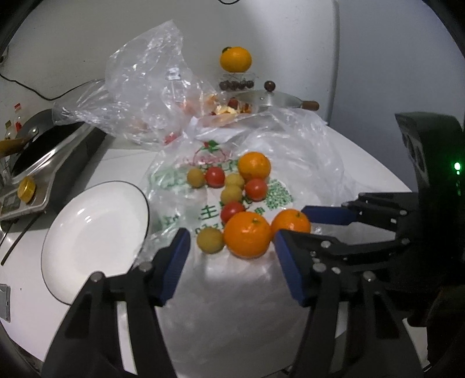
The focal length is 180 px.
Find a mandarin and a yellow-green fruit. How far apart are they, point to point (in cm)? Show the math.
Mandarin: pixel (247, 234), depth ≈ 14.9 cm
Yellow-green fruit: pixel (210, 240), depth ≈ 16.3 cm
Gap across the image ≈ 3.5 cm
Depth gap = 16.3 - 14.9 = 1.4 cm
Total distance = √(gap across the image² + depth gap²) = √(3.5² + 1.4²) = 3.8 cm
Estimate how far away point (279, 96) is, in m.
0.382
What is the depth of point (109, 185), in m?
0.209
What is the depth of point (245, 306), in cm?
12.7
